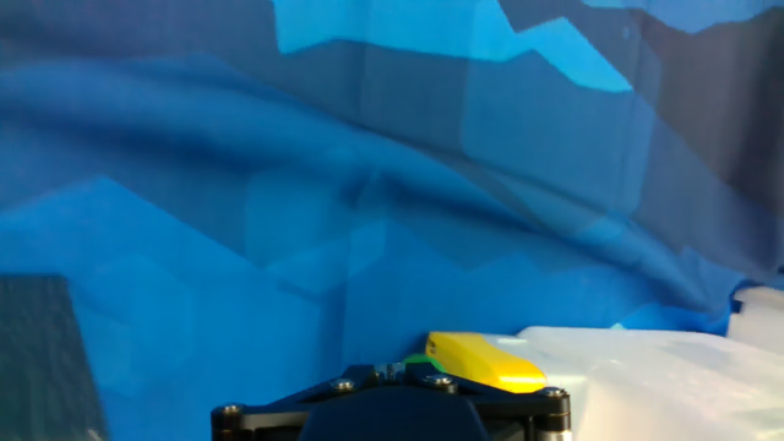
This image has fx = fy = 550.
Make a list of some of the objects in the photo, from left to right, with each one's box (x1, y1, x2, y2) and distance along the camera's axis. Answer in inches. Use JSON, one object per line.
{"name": "dark gray panel", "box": [0, 276, 108, 441], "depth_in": 5.6}
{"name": "yellow plastic object", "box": [426, 332, 546, 393], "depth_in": 12.1}
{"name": "white plastic box", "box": [485, 327, 784, 441], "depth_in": 12.0}

